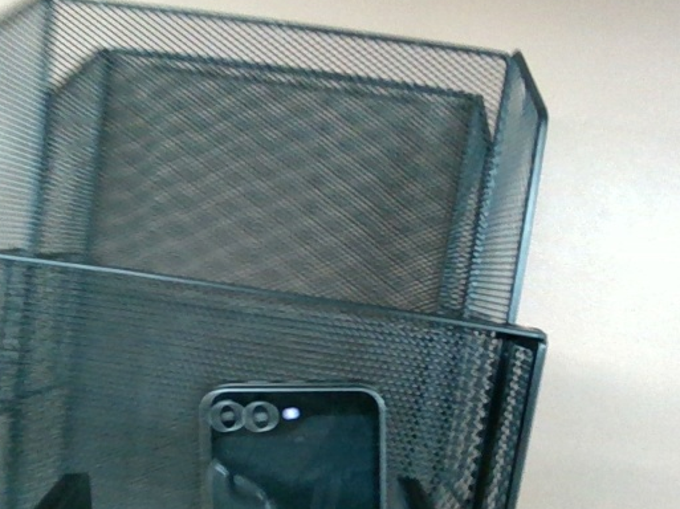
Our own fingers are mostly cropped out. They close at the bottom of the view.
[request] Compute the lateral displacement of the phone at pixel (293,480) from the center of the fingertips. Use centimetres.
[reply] 1.6 to the right
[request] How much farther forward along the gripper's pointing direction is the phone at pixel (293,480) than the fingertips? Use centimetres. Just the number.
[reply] 3.8
